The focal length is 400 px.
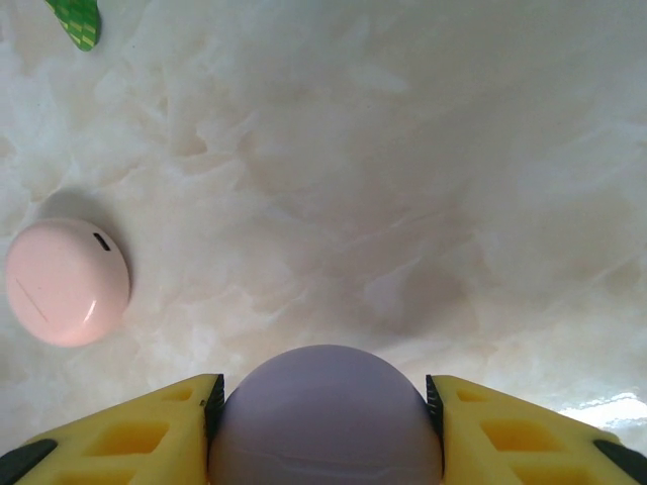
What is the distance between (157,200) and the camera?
146mm

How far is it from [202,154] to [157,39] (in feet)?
0.140

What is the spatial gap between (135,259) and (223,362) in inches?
2.06

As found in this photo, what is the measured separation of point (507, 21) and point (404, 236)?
64 millimetres

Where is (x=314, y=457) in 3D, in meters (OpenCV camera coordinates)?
(-0.002, 0.039, 0.073)

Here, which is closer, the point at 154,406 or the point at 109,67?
the point at 154,406

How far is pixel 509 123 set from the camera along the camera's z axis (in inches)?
4.25

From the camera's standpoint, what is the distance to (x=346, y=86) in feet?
0.393

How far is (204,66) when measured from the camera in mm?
133

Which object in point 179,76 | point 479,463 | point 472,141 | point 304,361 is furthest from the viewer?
point 179,76

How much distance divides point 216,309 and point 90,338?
5.0 centimetres

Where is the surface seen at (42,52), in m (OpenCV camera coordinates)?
(-0.109, -0.075, 0.152)

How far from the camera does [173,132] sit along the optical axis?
0.459 feet

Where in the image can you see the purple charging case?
(326, 429)

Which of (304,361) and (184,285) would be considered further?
(184,285)

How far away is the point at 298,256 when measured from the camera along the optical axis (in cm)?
13.3

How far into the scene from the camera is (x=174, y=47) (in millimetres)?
135

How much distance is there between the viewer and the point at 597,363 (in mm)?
110
